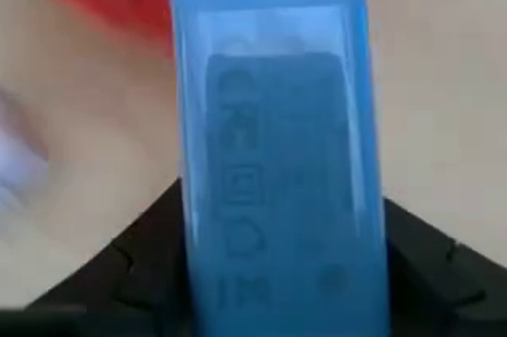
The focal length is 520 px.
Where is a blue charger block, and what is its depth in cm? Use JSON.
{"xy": [268, 0], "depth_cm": 7.4}
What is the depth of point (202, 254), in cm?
7.2
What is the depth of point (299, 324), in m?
0.07
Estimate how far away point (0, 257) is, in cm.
20.6
